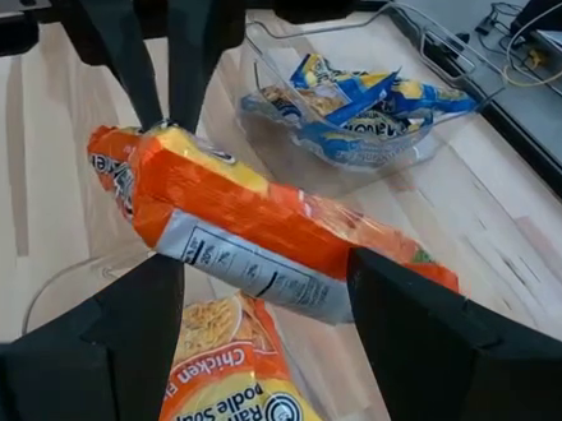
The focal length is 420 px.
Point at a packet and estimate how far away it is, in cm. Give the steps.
Location: (267, 236)
Edges: (240, 287), (287, 186)
Size in the image = √((287 - 240)² + (287 - 186)²) = 111 px
True size ≈ 2.9 cm
Depth = focal length × true size / size in the image = 420 × 2.9 / 111 = 11.0 cm
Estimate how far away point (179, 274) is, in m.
0.096
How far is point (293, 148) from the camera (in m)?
0.464
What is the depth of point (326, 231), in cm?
10.5
